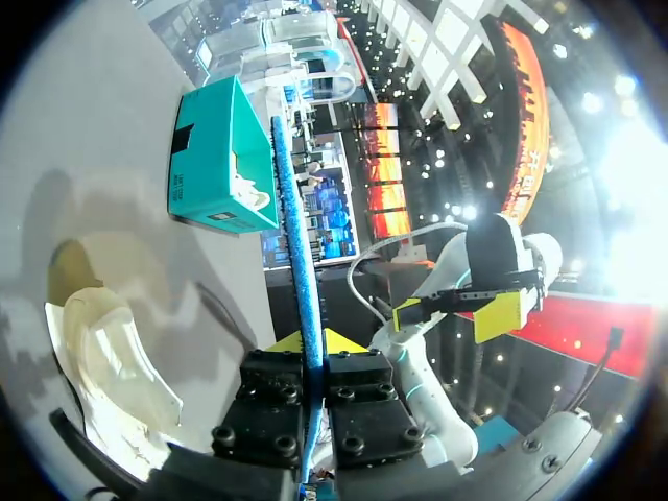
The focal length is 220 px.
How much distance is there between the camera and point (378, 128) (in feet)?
19.59

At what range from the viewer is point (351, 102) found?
584.7 cm

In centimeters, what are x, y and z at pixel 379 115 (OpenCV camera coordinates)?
(164.4, -423.1, 588.5)

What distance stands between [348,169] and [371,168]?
68.8cm

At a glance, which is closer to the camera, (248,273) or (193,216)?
(193,216)

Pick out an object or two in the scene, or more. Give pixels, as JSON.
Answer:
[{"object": "sneaker", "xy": [104, 355]}, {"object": "insole", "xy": [297, 240]}]

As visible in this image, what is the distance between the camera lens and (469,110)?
139.73 inches

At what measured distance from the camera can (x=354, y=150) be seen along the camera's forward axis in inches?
239.60

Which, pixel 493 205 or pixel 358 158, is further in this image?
pixel 358 158

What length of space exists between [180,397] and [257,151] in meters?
0.74

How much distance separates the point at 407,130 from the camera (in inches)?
232.97

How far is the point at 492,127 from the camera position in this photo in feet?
10.23

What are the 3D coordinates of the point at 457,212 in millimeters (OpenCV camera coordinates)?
(3200, -921, 4690)

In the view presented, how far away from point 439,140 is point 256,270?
19.795 feet

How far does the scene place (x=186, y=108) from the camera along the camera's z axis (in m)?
0.34

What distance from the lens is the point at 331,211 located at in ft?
20.61

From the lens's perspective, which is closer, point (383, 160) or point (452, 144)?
point (452, 144)

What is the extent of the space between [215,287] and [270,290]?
2.02 metres
